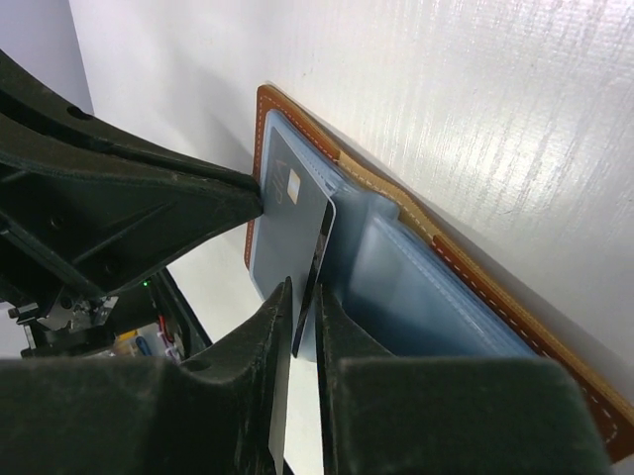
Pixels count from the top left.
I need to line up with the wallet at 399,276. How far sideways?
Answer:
Right 2.7 cm.
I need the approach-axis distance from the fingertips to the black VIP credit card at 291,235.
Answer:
About 1.8 cm.
